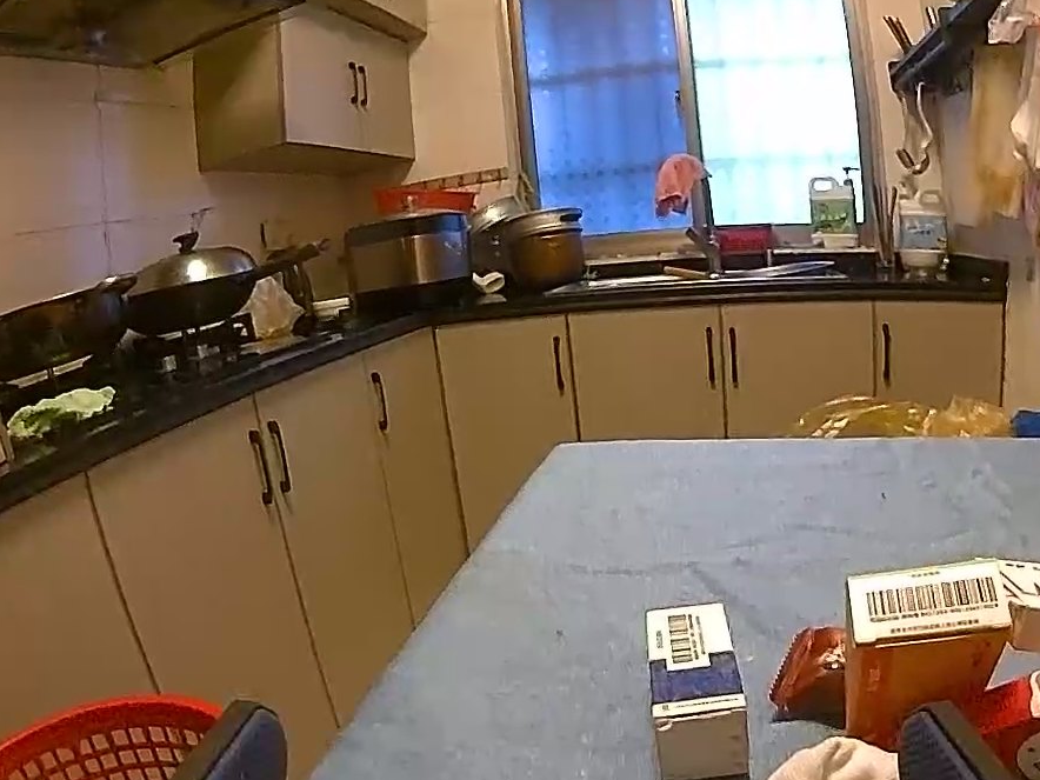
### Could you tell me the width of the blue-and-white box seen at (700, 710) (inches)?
about 1.3 inches

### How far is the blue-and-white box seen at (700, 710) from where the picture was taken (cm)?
about 25.0 centimetres

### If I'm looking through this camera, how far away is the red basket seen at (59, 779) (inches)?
about 11.5 inches

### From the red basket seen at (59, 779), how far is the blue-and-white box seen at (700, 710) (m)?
about 0.340 metres

